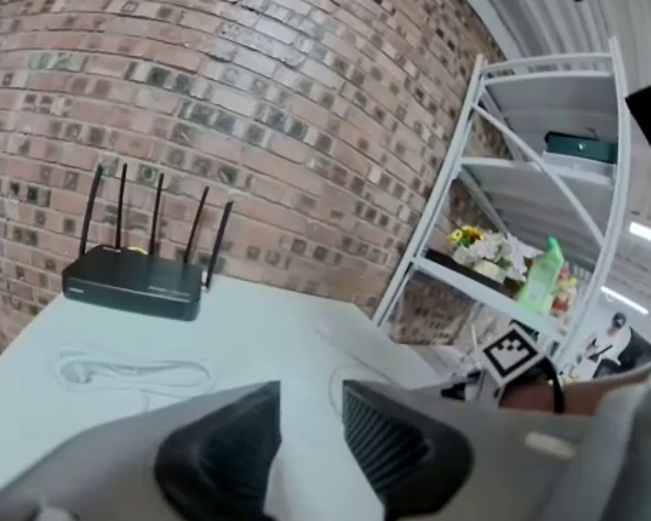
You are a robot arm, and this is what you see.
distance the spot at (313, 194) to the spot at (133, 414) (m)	0.61
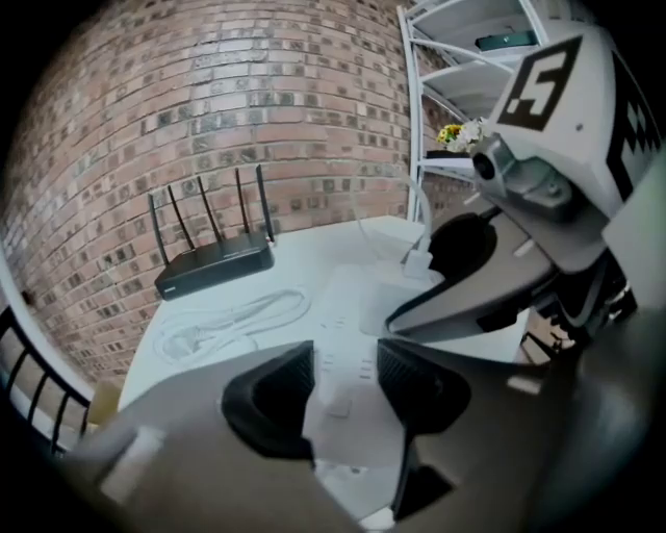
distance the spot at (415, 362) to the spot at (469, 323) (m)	0.04
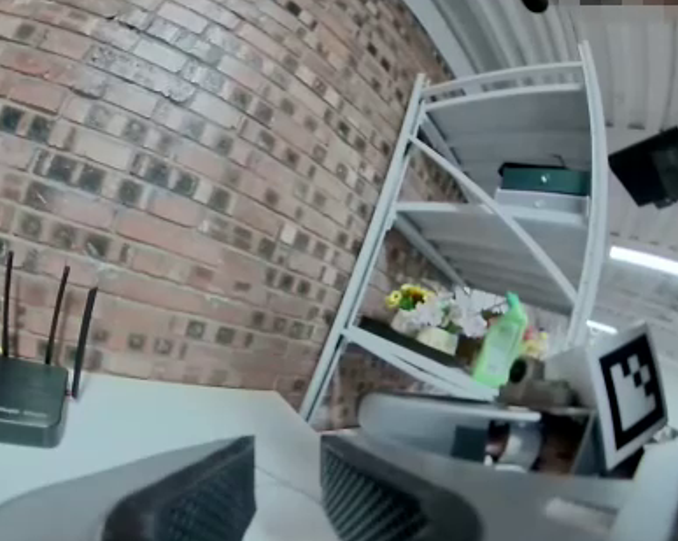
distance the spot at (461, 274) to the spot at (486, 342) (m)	0.75
